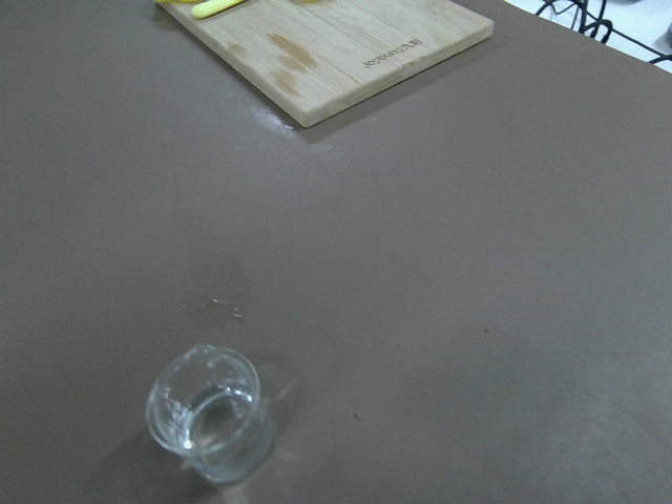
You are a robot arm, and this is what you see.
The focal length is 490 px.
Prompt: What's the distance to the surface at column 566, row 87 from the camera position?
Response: Its depth is about 45.1 cm.

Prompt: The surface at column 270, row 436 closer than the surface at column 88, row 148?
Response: yes

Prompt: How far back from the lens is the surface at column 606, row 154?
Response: I'd estimate 39.2 cm.

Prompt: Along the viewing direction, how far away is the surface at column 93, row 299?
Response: Maybe 32.5 cm.

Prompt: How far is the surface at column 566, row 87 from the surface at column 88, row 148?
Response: I get 43.6 cm.

